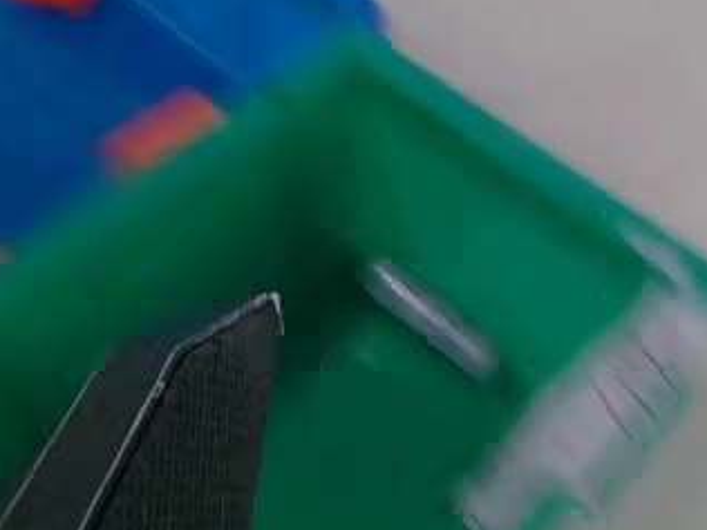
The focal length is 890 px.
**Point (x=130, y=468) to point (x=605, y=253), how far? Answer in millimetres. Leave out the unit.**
159

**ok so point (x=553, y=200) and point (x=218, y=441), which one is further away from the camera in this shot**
point (x=553, y=200)

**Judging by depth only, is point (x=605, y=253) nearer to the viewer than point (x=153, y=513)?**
nope

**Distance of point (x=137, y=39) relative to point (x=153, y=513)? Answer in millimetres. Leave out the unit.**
274

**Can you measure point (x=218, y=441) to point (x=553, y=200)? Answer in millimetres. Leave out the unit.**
142

